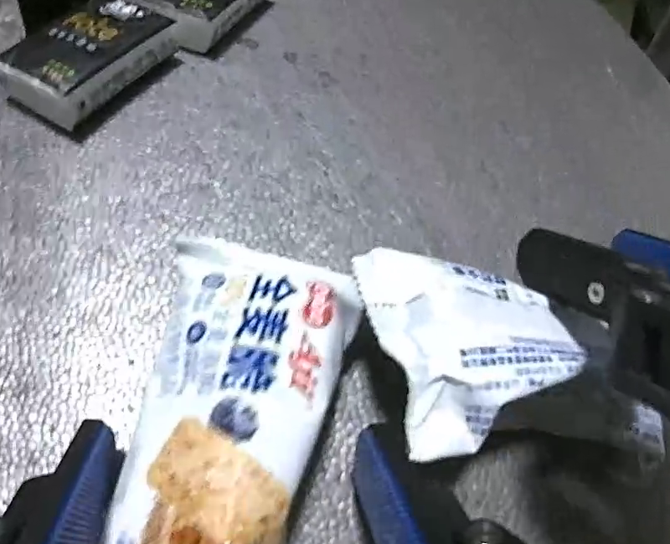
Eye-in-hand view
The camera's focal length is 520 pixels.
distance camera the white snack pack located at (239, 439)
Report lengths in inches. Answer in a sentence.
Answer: The estimated depth of the white snack pack located at (239, 439) from the camera is 3.9 inches.
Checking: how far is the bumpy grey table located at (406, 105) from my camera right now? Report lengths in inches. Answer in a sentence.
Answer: From the lens, the bumpy grey table located at (406, 105) is about 8.5 inches away.
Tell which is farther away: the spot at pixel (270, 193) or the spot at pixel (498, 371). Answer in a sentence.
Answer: Of the spot at pixel (270, 193) and the spot at pixel (498, 371), the one sitting further away is the spot at pixel (270, 193).
